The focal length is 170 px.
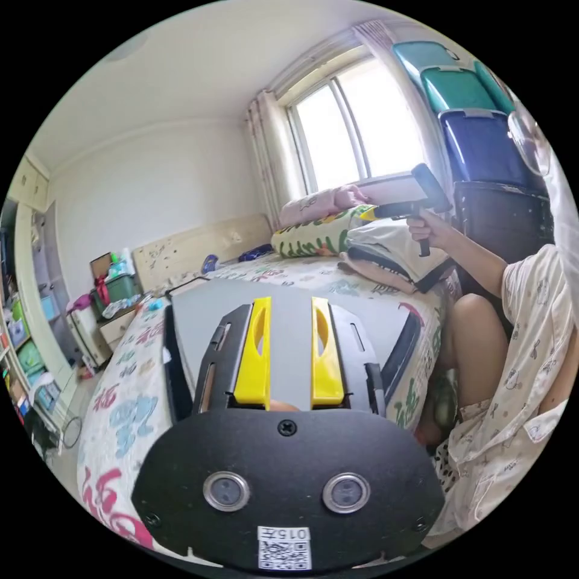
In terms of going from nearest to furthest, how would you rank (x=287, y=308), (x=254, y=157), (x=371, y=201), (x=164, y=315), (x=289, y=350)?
1. (x=289, y=350)
2. (x=287, y=308)
3. (x=164, y=315)
4. (x=371, y=201)
5. (x=254, y=157)

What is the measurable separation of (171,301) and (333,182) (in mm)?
3669

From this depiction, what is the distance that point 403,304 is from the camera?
0.734m

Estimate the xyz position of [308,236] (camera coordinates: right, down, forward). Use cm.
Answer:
(23.2, -78.9, 223.5)

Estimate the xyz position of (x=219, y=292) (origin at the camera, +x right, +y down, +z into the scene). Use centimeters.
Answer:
(-75.8, -1.8, 170.2)

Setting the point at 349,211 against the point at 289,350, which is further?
the point at 349,211

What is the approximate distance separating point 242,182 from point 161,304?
12.497 ft

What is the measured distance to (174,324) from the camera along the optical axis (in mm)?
1139

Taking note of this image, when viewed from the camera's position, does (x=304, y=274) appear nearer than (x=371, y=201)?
Yes

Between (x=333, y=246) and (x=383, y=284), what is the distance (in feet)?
3.565

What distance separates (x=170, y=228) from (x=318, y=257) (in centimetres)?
348.5

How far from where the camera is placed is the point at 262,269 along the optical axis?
7.714 feet

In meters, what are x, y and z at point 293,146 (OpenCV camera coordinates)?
(0.044, -3.442, 3.088)

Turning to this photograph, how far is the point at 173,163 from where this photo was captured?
2786 millimetres

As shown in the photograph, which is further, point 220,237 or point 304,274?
point 220,237

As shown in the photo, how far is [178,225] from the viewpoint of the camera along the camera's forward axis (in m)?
3.299

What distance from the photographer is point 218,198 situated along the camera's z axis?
3704 millimetres

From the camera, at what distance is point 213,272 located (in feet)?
10.765

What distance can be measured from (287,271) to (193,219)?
322.3cm

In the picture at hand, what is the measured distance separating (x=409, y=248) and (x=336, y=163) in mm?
3082

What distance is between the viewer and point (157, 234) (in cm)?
305.2

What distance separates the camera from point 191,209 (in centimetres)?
339.6

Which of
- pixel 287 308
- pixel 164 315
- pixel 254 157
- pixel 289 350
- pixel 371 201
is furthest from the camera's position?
pixel 254 157
